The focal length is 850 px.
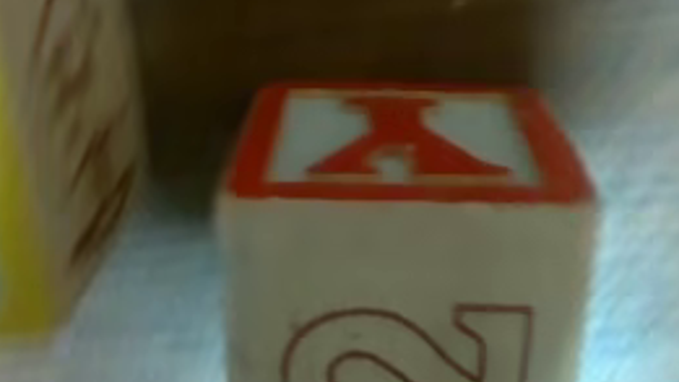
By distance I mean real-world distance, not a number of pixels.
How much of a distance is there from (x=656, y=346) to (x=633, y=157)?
0.088 feet

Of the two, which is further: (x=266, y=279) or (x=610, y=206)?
(x=610, y=206)

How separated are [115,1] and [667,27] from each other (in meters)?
0.058

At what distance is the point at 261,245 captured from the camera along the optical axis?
6.7 cm

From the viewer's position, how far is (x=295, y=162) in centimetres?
7.3

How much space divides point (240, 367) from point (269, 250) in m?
0.011

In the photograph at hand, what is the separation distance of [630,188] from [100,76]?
5.9cm

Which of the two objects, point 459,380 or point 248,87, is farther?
point 248,87

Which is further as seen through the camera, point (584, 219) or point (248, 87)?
point (248, 87)

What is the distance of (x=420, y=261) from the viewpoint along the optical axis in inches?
2.62

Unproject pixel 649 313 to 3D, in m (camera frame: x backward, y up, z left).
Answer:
(-0.103, -0.015, -0.039)

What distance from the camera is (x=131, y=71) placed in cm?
9.2

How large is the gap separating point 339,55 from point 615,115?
31 millimetres

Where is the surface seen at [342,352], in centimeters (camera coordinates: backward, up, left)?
(-7.0, -1.3, 0.0)

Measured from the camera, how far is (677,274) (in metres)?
0.100

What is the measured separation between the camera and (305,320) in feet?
0.228

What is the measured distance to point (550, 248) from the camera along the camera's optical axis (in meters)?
0.065

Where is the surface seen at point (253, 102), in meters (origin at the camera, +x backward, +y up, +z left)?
(-0.087, 0.009, 0.009)

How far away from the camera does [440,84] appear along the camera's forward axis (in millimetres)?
92

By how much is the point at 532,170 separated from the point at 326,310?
2.1 cm

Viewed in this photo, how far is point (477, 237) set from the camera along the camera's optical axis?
0.215 ft
